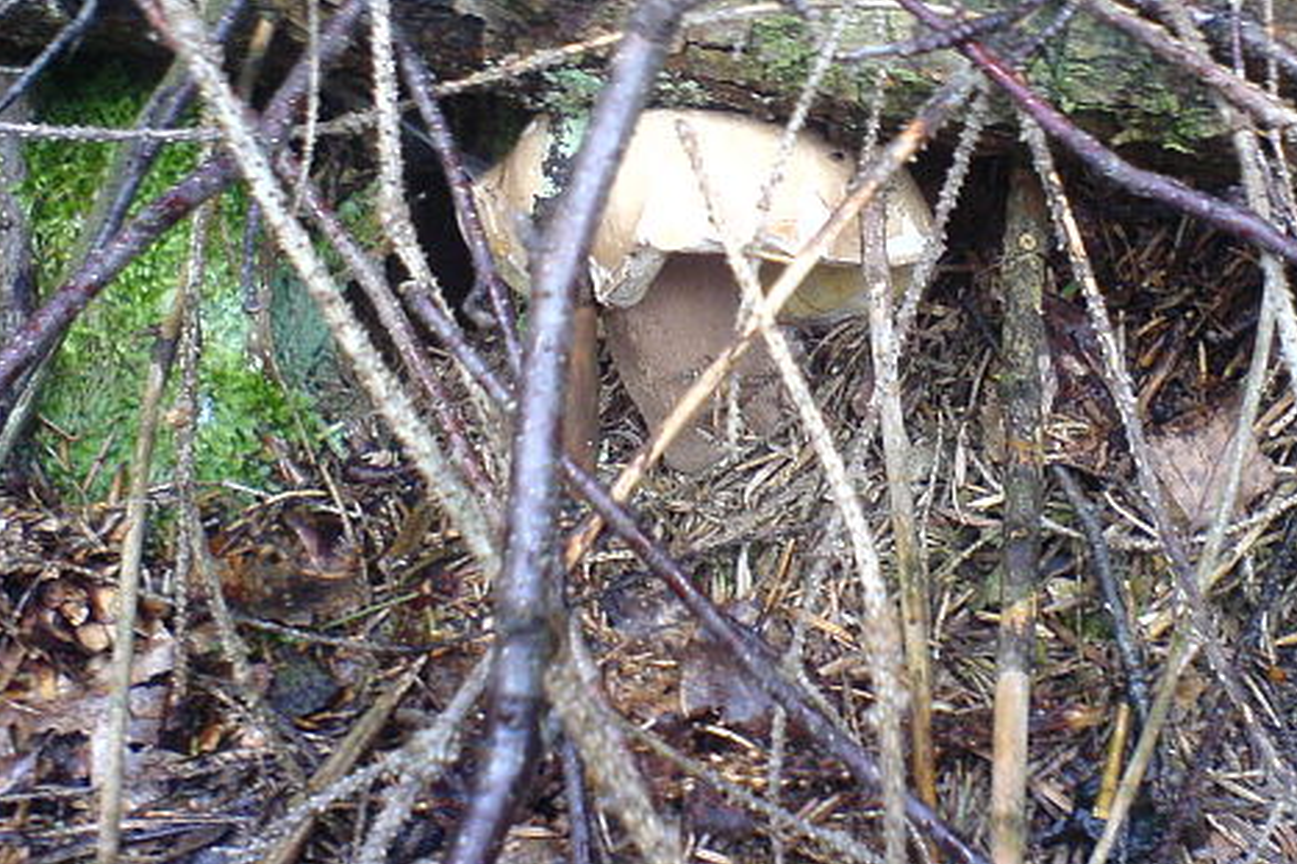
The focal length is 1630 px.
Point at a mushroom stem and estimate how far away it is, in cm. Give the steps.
Location: (687, 351)
Edge pixels: (665, 262), (720, 457)
Apparent size = √((720 − 665)² + (457 − 262)²) = 203 px
Actual size ≈ 5.9 cm
Distance from the camera = focal length × actual size ÷ apparent size = 1630 × 5.9 ÷ 203 = 47.4 cm
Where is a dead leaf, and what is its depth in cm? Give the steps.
Location: (1206, 465)
Edge pixels: (1151, 451), (1273, 482)
Apparent size = √((1273 − 1151)² + (482 − 451)²) = 126 px
Actual size ≈ 3.4 cm
Distance from the camera = focal length × actual size ÷ apparent size = 1630 × 3.4 ÷ 126 = 44.0 cm
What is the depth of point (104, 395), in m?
0.461
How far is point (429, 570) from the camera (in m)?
0.447
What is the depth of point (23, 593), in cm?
42.5
